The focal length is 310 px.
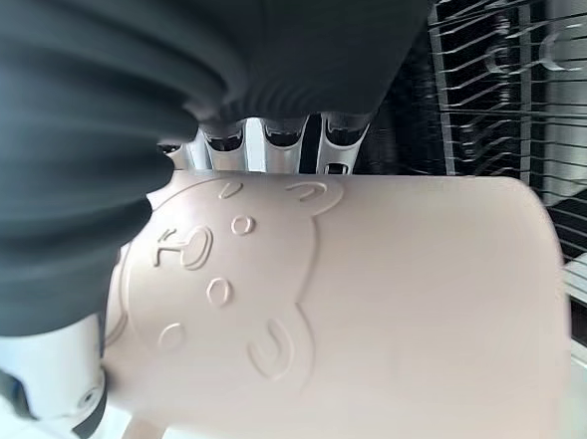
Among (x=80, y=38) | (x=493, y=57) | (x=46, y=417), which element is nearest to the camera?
(x=80, y=38)

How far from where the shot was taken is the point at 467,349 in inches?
2.70

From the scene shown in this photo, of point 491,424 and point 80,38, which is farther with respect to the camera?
point 491,424

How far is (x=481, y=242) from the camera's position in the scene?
0.074 meters

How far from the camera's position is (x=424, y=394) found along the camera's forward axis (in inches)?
2.68

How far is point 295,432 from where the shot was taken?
0.069 meters

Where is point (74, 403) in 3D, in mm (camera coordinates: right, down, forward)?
(-50, 42, 66)

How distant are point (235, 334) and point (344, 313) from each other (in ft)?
0.086

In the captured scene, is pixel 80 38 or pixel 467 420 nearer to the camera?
pixel 80 38

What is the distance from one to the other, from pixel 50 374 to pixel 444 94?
0.430m

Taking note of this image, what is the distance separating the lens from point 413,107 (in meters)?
0.382

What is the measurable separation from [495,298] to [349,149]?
3.11 inches

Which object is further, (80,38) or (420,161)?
(420,161)

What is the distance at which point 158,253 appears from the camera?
0.085 metres

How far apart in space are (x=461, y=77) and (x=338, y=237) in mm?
385

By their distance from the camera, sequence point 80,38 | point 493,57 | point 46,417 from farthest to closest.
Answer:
point 493,57 → point 46,417 → point 80,38

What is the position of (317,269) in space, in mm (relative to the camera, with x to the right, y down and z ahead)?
(6, 12, 74)

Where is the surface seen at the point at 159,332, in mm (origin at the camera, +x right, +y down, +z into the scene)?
(-34, 29, 77)

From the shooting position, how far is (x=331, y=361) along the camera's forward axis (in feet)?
0.222

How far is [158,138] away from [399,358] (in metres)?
0.066

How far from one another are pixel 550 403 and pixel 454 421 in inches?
0.72

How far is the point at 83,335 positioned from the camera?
6.4 centimetres

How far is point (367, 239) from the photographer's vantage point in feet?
0.251
